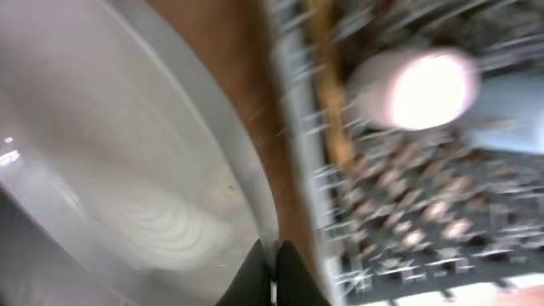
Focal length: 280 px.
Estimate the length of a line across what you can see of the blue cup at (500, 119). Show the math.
Physical size ≈ 7.1 cm
Endpoints: (500, 76), (500, 149)
Apparent size = 149 - 76 = 73 px
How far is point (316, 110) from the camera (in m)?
0.30
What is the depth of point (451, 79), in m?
0.20
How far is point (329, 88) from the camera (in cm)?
28.6
